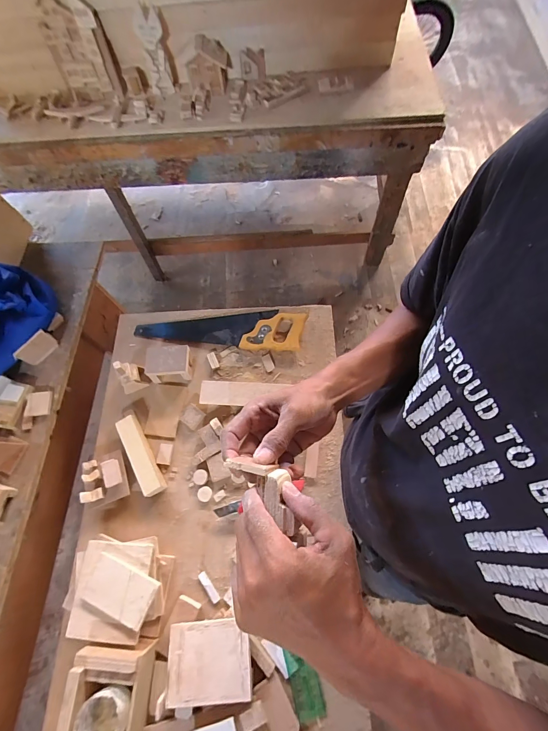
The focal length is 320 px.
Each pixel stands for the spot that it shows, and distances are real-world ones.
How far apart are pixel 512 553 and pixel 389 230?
1523 mm

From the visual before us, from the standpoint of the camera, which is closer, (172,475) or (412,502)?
(412,502)

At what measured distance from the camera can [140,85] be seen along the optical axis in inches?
43.10

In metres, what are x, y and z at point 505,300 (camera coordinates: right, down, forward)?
(0.164, -0.046, 0.227)

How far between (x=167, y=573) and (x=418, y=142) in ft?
4.665

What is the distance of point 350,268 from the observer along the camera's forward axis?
5.653ft

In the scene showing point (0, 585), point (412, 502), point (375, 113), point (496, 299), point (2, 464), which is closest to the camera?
point (496, 299)

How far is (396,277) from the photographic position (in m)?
1.632

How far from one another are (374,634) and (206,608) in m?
0.440

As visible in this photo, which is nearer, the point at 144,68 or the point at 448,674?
the point at 448,674

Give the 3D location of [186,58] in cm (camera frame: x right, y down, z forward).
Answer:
(-29.6, -103.4, 107.9)

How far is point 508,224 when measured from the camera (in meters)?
0.226

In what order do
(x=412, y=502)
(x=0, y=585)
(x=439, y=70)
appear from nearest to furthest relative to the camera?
(x=412, y=502)
(x=0, y=585)
(x=439, y=70)

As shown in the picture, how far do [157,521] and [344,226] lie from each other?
1.837 metres

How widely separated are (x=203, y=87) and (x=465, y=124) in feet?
5.494

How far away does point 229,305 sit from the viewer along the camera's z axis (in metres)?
1.717

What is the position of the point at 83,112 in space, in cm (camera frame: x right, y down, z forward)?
(-64.3, -85.3, 108.1)

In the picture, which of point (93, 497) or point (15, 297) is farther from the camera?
point (15, 297)

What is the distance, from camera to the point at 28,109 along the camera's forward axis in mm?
1106

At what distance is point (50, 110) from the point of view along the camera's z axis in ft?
3.511

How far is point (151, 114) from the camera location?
107.5cm

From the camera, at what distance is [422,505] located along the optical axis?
0.309 meters

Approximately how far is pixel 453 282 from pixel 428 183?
1.902m
